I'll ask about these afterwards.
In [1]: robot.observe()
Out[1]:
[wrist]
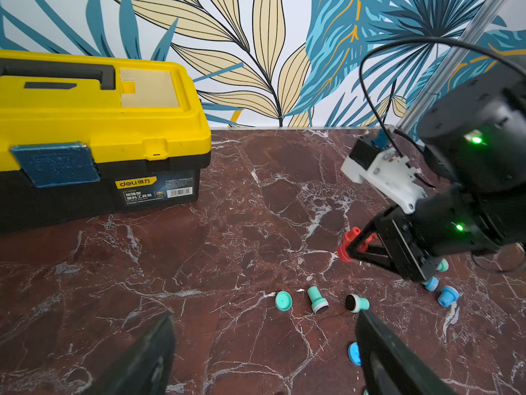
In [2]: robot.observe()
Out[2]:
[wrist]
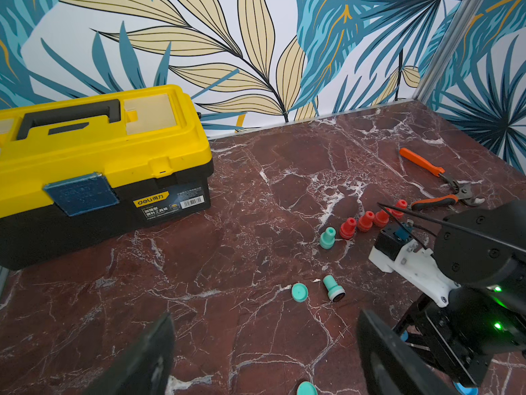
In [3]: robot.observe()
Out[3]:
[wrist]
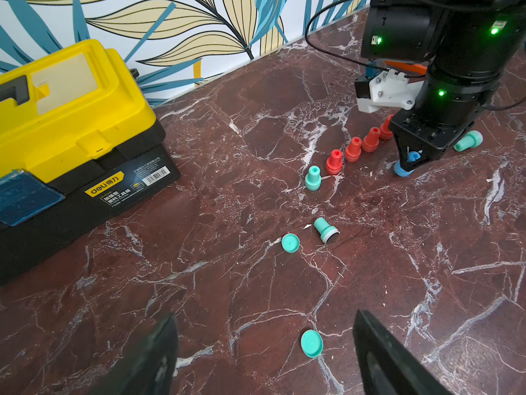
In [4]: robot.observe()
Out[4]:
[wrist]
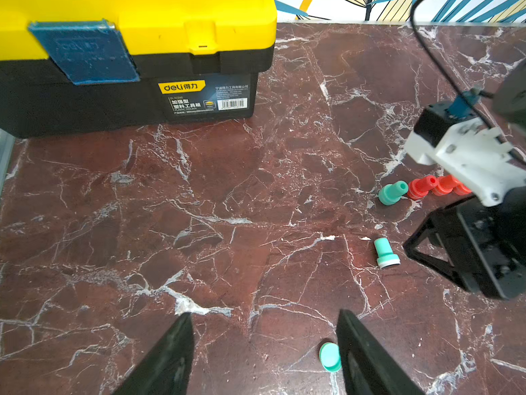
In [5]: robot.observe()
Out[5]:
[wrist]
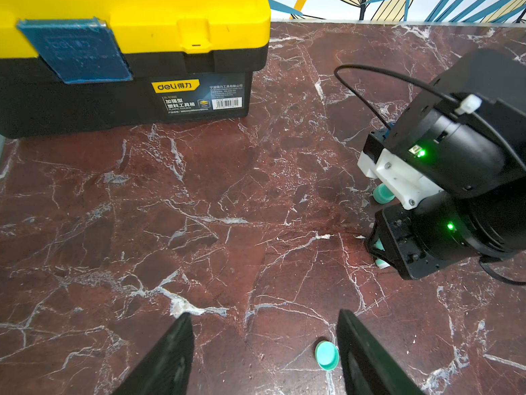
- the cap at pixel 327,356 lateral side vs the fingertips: Right.
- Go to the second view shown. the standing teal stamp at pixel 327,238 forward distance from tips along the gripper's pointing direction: 26.6 centimeters.
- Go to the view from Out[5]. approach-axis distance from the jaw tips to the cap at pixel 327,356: 9.3 centimeters.
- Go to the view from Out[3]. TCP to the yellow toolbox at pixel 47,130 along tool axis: 18.8 centimeters.
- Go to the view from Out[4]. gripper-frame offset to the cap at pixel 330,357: Right: 7.5 centimeters, down: 19.1 centimeters, forward: 9.1 centimeters.
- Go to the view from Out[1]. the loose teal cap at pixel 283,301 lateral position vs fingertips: Right: 2.8 centimeters.
